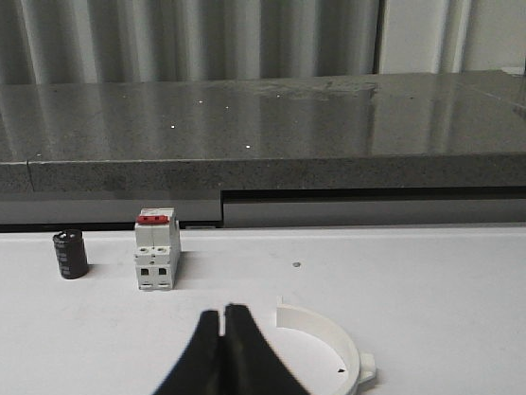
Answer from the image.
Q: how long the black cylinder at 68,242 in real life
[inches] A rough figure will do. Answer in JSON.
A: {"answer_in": 2}
